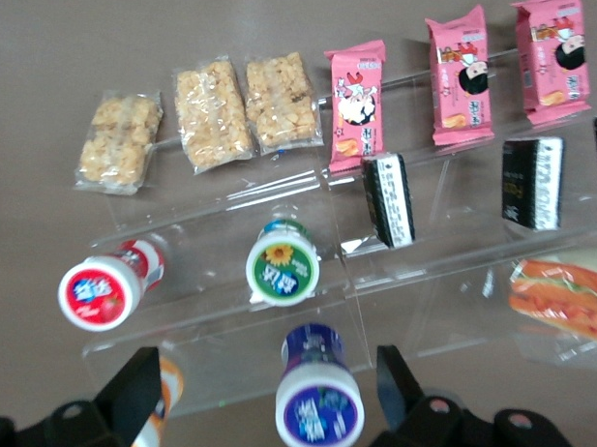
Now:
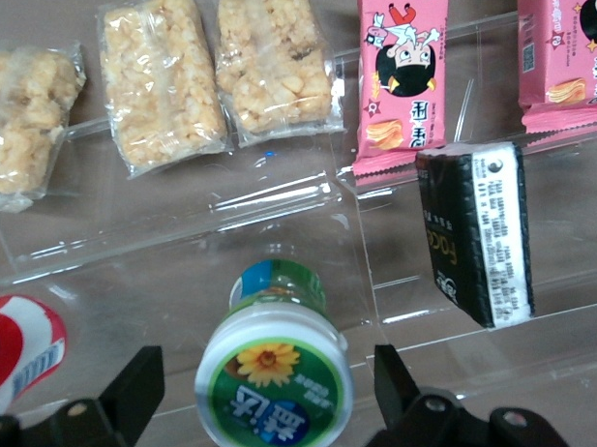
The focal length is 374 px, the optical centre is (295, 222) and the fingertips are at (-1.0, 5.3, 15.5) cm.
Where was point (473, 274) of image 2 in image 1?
[382, 220]
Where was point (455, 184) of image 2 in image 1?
[371, 174]
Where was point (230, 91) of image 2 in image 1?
[255, 121]
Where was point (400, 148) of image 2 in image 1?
[356, 155]
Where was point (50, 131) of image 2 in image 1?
[145, 146]
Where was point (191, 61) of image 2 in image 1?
[231, 104]
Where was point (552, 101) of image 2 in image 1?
[446, 126]
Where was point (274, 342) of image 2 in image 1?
[282, 244]
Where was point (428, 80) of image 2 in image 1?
[371, 116]
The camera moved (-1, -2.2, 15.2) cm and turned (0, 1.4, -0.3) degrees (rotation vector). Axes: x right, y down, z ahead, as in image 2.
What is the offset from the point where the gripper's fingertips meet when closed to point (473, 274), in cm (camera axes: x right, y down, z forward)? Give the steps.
In image 1: (382, 220)
Lens distortion: small
Without the rotation = (382, 220) rotated by (0, -1.4, 0.3) degrees = (372, 220)
Parallax in x = 372 - 473 = -101 px
Pixels from centre = 372 - 295 = 77 px
Depth = (focal length × move right - pixels from centre × move ahead) / parallax = (374 × (-1) - 77 × 15.2) / (-101) = (-374 - 1170.4) / (-101) = -1544.4 / (-101) = 15.3 cm
Right of the camera = (x - centre x) × depth / focal length = (473 - 295) × 15.3 / 374 = 7.3 cm
Down from the camera = (y - centre y) × depth / focal length = (274 - 222) × 15.3 / 374 = 2.1 cm
Offset = (right, down, depth) - fingertips = (7.3, 2.1, 15.3) - (-1.0, 5.3, 15.5) = (8.3, -3.2, -0.2) cm
Between the fingers? no
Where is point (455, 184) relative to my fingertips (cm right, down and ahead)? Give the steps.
In image 1: (371, 174)
Lens distortion: small
Without the rotation = (371, 174) rotated by (0, -1.4, 0.3) degrees = (362, 175)
Parallax in x = 362 - 455 = -93 px
Pixels from centre = 362 - 295 = 67 px
Depth = (focal length × move right - pixels from centre × move ahead) / parallax = (374 × (-1) - 67 × 15.2) / (-93) = (-374 - 1018.4) / (-93) = -1392.4 / (-93) = 15.0 cm
Right of the camera = (x - centre x) × depth / focal length = (455 - 295) × 15.0 / 374 = 6.4 cm
Down from the camera = (y - centre y) × depth / focal length = (184 - 222) × 15.0 / 374 = -1.5 cm
Offset = (right, down, depth) - fingertips = (6.4, -1.5, 15.0) - (-1.0, 5.3, 15.5) = (7.4, -6.8, -0.5) cm
Between the fingers? no
